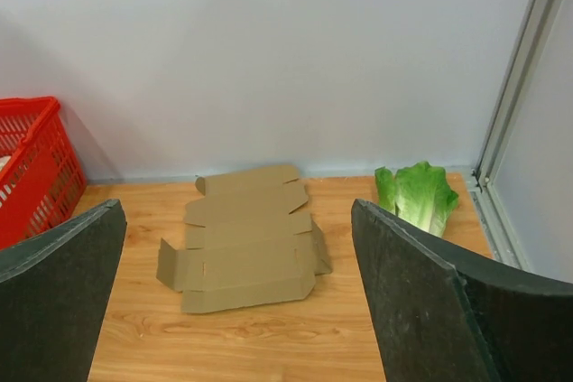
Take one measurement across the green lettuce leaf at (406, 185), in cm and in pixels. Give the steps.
True size ≈ 14.6 cm
Edges: (375, 170), (454, 209)
Apparent size = √((454 − 375)² + (209 − 170)²) = 88 px
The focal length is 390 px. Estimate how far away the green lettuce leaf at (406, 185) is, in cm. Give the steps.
Depth = focal length × true size / apparent size = 390 × 14.6 / 88 = 64.7 cm
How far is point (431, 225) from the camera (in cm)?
62.5
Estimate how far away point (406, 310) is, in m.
0.100
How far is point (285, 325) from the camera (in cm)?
62.7
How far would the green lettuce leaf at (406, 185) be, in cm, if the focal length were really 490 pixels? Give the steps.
Depth = focal length × true size / apparent size = 490 × 14.6 / 88 = 81.3 cm
